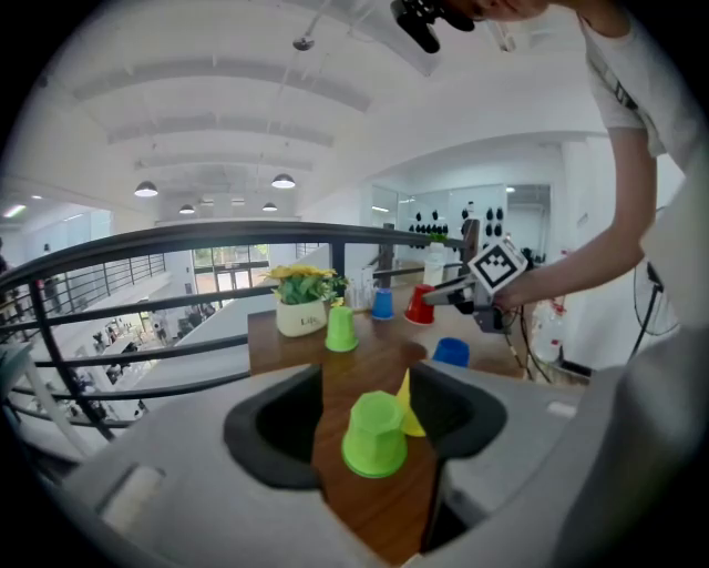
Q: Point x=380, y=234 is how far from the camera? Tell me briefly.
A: Roughly 0.79 meters from the viewpoint.
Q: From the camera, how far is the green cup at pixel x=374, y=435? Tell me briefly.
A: 0.10 meters.
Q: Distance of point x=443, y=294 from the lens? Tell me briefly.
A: 0.30 meters.
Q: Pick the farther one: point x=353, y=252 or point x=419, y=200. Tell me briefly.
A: Point x=419, y=200 is the more distant one.
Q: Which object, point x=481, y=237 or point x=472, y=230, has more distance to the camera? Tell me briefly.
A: The farther one is point x=481, y=237.
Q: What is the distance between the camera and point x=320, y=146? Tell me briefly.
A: The camera is 3.43 meters from point x=320, y=146.
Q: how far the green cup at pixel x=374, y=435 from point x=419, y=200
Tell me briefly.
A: Looks like 4.75 meters.
